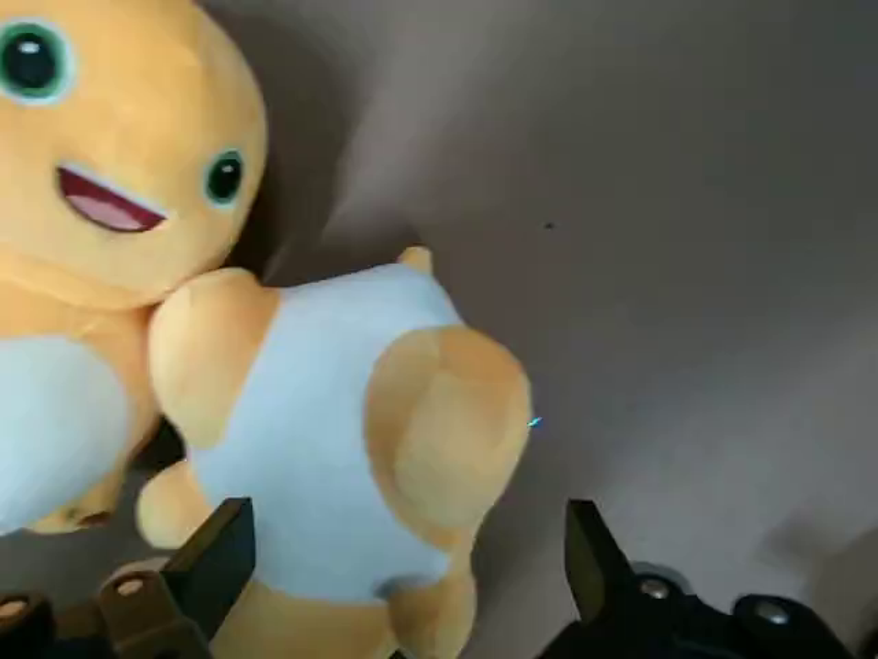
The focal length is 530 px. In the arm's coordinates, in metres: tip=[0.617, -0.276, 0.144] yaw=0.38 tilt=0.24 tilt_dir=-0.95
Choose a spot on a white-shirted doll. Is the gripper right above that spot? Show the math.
White-shirted doll: at (345, 441)
Where the gripper would land: (413, 482)
Offset right in the picture: about -0.025 m
Offset up in the picture: about 0.002 m
Picture right, in the arm's axes = (cos(yaw), sin(yaw)) = (cos(0.38), sin(0.38)) = (0.929, 0.371)
Picture up, in the arm's axes = (-sin(yaw), cos(yaw)) = (-0.371, 0.929)
Move = offset right * picture right + offset up * picture up = -0.025 * (0.929, 0.371) + 0.002 * (-0.371, 0.929) = (-0.024, -0.007) m
Goal = tip + move = (0.617, -0.276) + (-0.024, -0.007) = (0.593, -0.283) m
Length of the move = sqrt((-0.024)^2 + (-0.007)^2) = 0.025 m
Lined up (within 0.02 m)? 0.025 >= 0.02, so no
